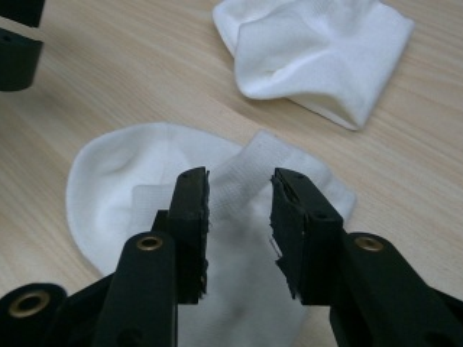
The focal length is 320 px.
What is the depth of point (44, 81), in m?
0.177
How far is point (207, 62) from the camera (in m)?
0.179
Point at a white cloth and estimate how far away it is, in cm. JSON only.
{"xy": [316, 48], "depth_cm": 15.9}
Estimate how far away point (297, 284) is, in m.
0.073
